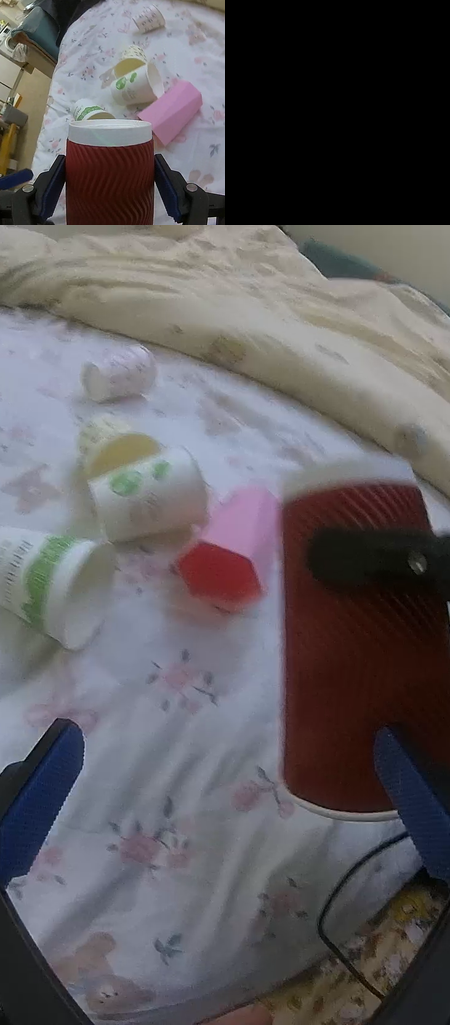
(1) Camera-to-point [188, 172] range, in millimeters?
Solution: 199
(2) Find the depth of the pink hexagonal carton near [172, 110]. Use millimeters.
Solution: 201
(3) Camera distance of point [207, 99], in millimeters?
Solution: 230
(4) At what distance from the camera does point [157, 25] appear, in millimeters?
Solution: 354
(5) Would you say point [161, 79] sits under 600 mm away from the camera? Write 1 for yes and 0 for no.
Solution: 1
